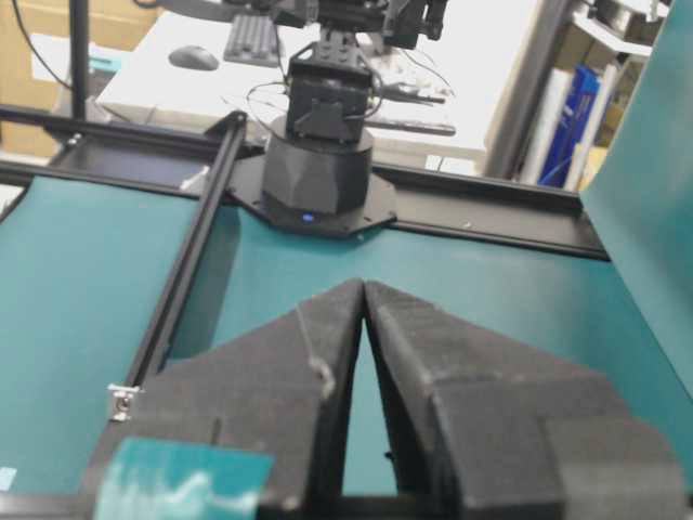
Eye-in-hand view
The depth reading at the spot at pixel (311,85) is 29 inches.
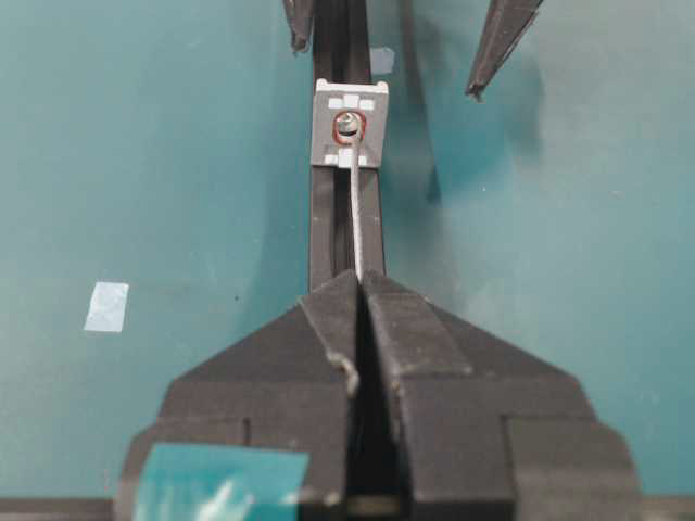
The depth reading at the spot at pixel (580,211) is 10 inches.
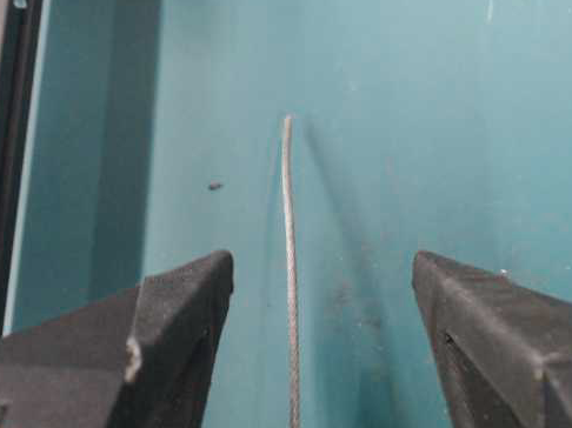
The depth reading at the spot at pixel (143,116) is 9 inches.
